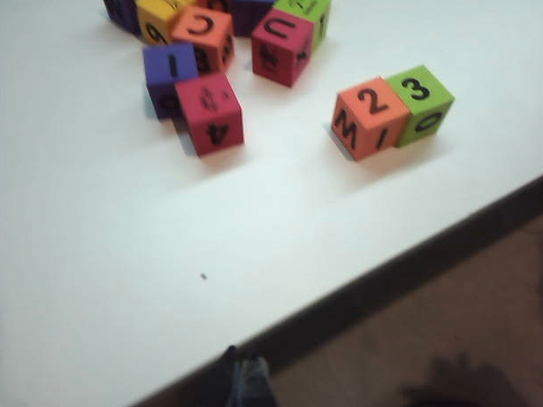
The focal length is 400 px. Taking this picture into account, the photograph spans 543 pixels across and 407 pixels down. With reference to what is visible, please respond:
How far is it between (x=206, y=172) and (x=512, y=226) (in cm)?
116.5

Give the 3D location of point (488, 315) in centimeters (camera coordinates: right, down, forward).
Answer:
(59.4, 30.6, 109.4)

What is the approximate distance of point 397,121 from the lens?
1.233 ft

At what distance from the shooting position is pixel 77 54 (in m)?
0.470

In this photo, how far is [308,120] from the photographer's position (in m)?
0.431

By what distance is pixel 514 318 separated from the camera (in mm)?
1091

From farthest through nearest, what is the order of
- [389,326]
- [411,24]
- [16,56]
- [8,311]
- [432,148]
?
[389,326]
[411,24]
[16,56]
[432,148]
[8,311]

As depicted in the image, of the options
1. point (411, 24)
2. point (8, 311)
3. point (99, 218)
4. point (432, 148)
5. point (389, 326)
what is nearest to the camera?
point (8, 311)

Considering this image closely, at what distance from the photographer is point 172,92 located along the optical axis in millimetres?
396

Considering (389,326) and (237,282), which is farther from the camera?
(389,326)

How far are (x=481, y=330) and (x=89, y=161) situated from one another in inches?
42.24

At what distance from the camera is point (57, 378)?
30.7 cm

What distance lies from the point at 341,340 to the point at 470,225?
0.547 m

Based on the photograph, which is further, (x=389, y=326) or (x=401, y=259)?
(x=389, y=326)

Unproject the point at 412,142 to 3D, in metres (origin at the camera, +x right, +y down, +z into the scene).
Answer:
(0.148, -0.063, 0.418)

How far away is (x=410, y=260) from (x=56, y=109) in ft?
3.315

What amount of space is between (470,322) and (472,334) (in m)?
0.030

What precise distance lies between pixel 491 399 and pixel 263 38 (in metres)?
1.032

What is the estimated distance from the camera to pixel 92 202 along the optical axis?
379 millimetres

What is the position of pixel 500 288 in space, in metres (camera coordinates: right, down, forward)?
(0.651, 0.242, 1.133)

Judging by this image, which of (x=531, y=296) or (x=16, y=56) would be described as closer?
(x=16, y=56)

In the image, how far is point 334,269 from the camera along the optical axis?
35.0 cm

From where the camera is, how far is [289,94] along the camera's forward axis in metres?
0.449
